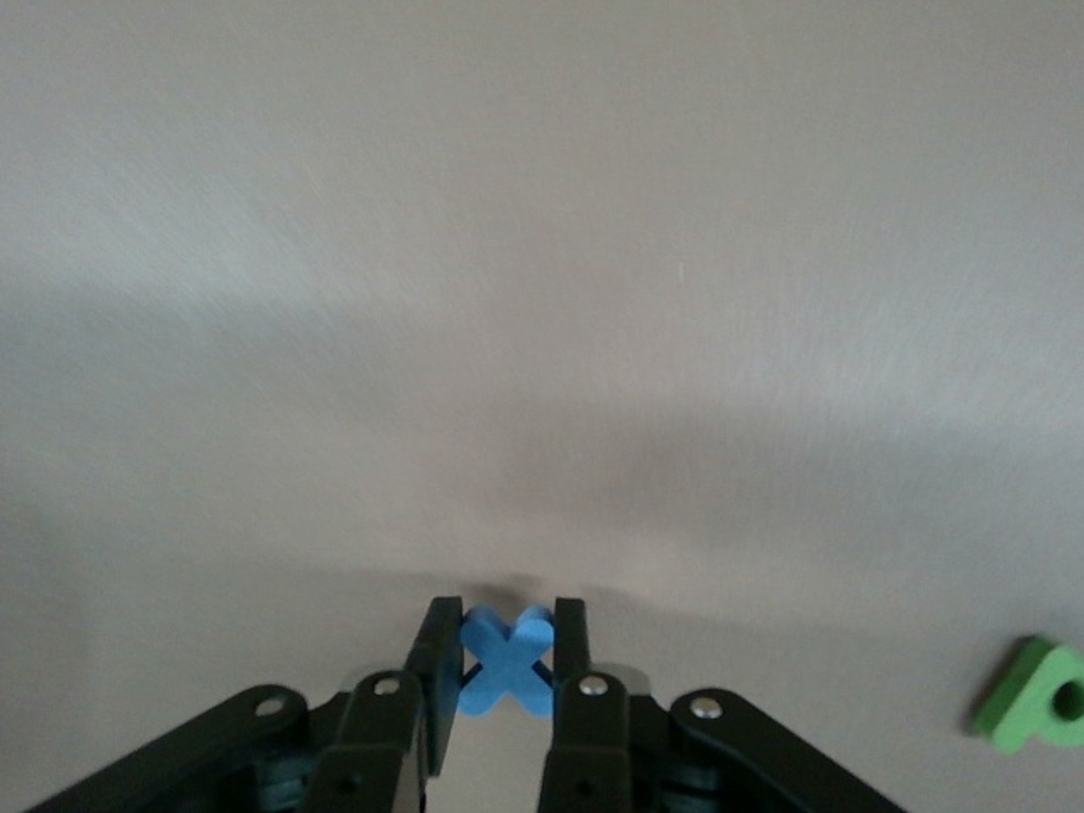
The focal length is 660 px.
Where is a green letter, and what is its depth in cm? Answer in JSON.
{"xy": [1034, 693], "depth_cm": 17.0}
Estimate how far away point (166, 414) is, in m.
0.17
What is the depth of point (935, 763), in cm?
17.8
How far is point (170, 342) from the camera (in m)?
0.17
